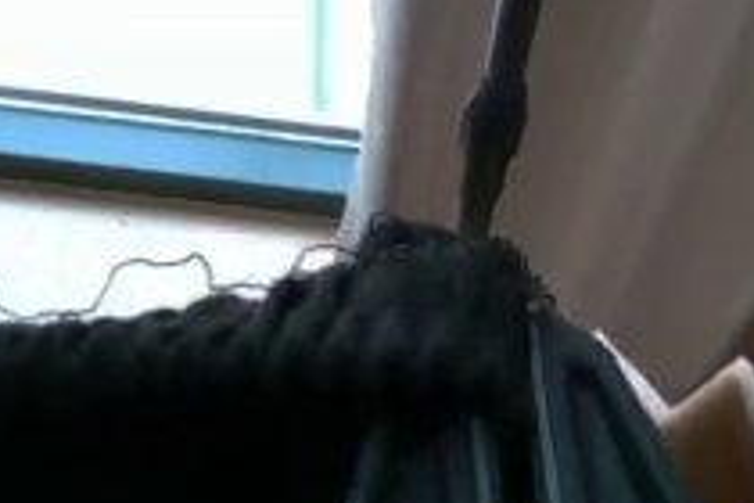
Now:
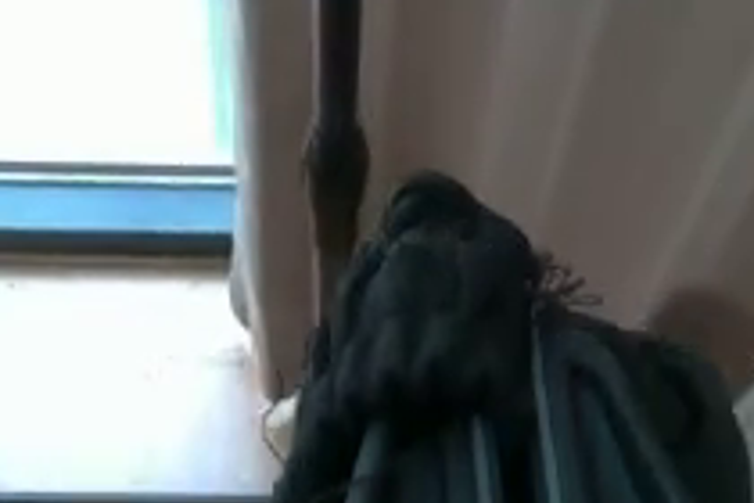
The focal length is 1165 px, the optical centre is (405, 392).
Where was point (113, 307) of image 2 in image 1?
[219, 254]
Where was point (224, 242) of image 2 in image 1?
[335, 201]
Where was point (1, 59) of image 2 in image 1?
[141, 1]
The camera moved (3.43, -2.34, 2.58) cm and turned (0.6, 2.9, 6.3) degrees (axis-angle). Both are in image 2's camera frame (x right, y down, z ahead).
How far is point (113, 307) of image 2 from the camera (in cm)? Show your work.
Match in image 1: (219, 254)
Lens distortion: small
Without the rotation = (219, 254) rotated by (-0.6, -2.9, -6.3) degrees = (145, 290)
Parallax in x = 145 - 113 = 32 px
Pixels from centre = 145 - 405 = -260 px
Depth = (focal length * move right - pixels from centre * move ahead) / parallax = (1165 * 3.43 - (-260) * 2.58) / 32 = (3995.95 - (-670.8)) / 32 = 4666.75 / 32 = 145.8 cm
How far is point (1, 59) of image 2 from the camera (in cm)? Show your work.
Match in image 1: (141, 1)
Lens distortion: small
Without the rotation = (141, 1) rotated by (-0.6, -2.9, -6.3) degrees = (38, 44)
Parallax in x = 38 - 1 = 37 px
Pixels from centre = 38 - 405 = -367 px
Depth = (focal length * move right - pixels from centre * move ahead) / parallax = (1165 * 3.43 - (-367) * 2.58) / 37 = (3995.95 - (-946.86)) / 37 = 4942.81 / 37 = 133.6 cm
